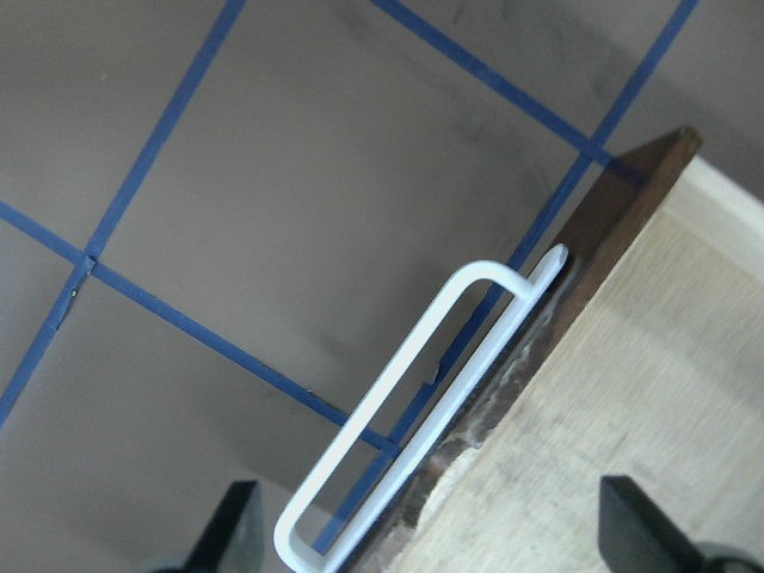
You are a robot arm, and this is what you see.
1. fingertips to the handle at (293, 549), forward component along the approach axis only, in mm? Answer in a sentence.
The fingertips would draw level with the handle at (293, 549) after a forward move of 86 millimeters.
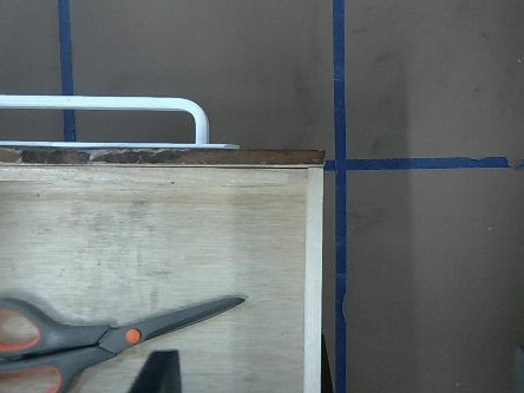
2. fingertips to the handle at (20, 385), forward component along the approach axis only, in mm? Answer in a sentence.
The fingertips would draw level with the handle at (20, 385) after a forward move of 216 millimeters.
